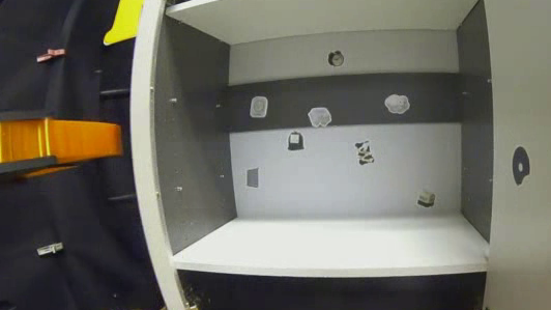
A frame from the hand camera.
How much is the distance from the spot at pixel x=503, y=7 to the spot at pixel x=329, y=64? Answer in centimeters.
Answer: ~36.0 cm
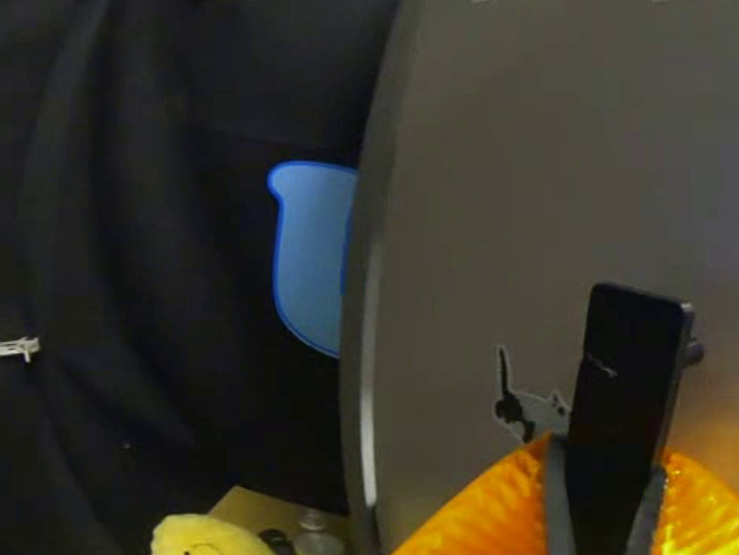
How much is the distance from the spot at pixel x=412, y=552 to the spot at pixel x=471, y=514? Answer in centimeters.
Answer: ~2.0 cm
